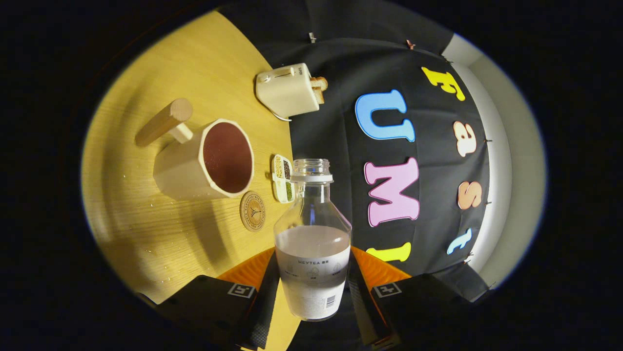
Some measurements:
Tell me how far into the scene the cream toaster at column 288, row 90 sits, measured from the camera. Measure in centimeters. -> It's about 39.1 centimeters away.
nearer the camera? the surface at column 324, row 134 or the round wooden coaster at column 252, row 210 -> I'd say the round wooden coaster at column 252, row 210.
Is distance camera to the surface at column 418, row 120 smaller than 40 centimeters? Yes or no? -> No.
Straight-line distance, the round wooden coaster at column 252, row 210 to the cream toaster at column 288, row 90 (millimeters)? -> Roughly 372 millimeters in a straight line.
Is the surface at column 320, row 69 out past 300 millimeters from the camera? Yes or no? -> Yes.
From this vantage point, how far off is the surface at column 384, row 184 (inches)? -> Somewhere near 28.2 inches.
